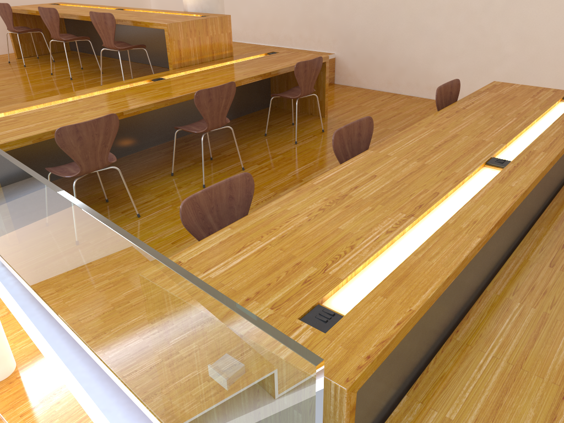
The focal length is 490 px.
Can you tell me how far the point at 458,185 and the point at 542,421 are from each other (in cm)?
98

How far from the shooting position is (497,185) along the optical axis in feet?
6.71

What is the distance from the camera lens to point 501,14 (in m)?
4.76

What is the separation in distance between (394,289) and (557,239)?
1254 mm

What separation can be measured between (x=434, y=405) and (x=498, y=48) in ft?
14.6

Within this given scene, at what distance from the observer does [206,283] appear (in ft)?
3.92

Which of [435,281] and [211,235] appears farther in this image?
[211,235]

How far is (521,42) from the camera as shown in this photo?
4.73 m

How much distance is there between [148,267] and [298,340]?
0.46 meters

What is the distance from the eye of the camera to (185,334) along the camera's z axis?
134 cm

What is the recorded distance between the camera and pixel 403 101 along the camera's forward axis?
5.46 meters

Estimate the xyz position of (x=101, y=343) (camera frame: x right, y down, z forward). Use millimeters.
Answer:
(-719, 528, 1948)

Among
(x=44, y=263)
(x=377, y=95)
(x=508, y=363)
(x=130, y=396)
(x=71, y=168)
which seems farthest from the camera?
(x=377, y=95)

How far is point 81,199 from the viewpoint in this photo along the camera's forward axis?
3399 millimetres

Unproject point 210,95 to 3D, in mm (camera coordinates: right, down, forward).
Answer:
(-488, -790, 3313)

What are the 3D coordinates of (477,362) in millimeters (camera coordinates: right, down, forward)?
(636, 490, 1590)

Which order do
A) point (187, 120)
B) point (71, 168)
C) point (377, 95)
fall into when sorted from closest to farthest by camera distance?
point (71, 168), point (187, 120), point (377, 95)

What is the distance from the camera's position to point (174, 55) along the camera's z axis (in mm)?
4291

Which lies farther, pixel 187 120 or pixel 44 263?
pixel 187 120

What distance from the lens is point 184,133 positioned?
4548mm

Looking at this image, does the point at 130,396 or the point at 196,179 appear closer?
the point at 130,396

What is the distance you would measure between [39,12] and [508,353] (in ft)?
17.4

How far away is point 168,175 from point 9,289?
4.57 ft
